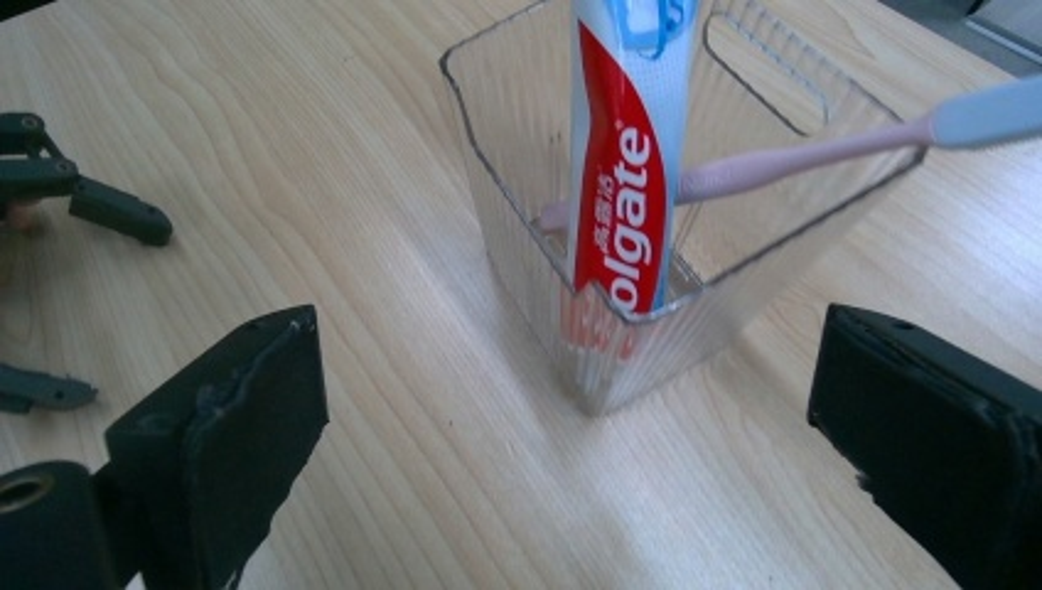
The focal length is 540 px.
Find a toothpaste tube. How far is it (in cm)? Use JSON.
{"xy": [630, 33], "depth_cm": 15.4}
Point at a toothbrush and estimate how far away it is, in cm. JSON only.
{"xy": [989, 116], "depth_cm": 12.1}
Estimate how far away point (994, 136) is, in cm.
12.1
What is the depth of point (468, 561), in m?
0.196
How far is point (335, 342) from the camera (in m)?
0.238
